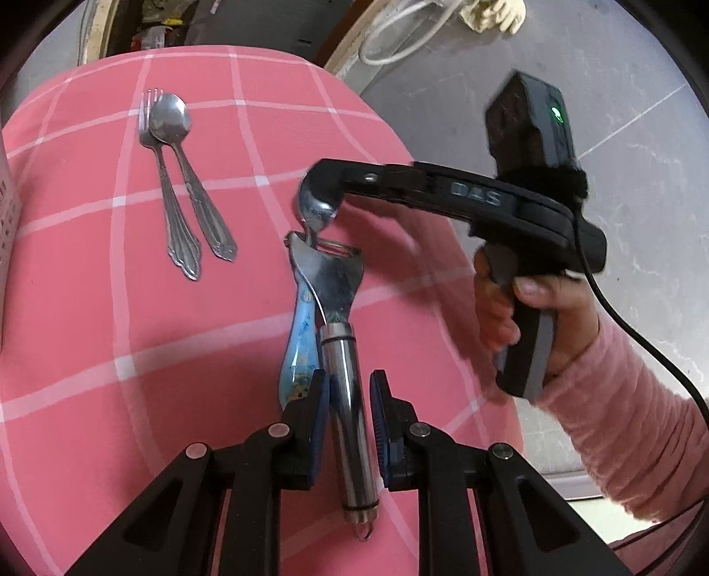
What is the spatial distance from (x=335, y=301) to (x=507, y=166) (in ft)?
0.431

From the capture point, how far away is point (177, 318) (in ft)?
0.380

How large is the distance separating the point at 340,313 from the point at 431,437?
0.090m

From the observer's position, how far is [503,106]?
0.366ft

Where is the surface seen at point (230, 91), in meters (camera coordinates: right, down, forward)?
(-0.123, -0.222, 0.191)

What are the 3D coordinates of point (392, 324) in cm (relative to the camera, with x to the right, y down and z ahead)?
(2.9, 1.1, 18.8)

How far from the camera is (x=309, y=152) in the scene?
0.211 m

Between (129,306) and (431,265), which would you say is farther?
(431,265)

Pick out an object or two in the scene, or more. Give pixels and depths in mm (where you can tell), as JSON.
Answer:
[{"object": "peeler", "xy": [337, 284], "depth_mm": 156}, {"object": "fork", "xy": [149, 115]}, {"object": "plain spoon", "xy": [171, 118], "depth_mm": 147}, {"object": "pink checked tablecloth", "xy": [111, 332]}, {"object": "blue-handled spoon", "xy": [301, 350], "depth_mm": 138}]

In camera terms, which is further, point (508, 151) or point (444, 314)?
point (444, 314)

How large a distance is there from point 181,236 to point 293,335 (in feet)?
0.296

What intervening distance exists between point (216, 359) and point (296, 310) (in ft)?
0.167

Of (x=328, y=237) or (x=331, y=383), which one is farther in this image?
(x=328, y=237)

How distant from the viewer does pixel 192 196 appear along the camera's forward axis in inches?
5.84

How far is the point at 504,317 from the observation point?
0.500ft

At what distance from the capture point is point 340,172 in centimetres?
15.5

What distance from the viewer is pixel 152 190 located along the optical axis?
5.26 inches

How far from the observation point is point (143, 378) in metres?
0.097
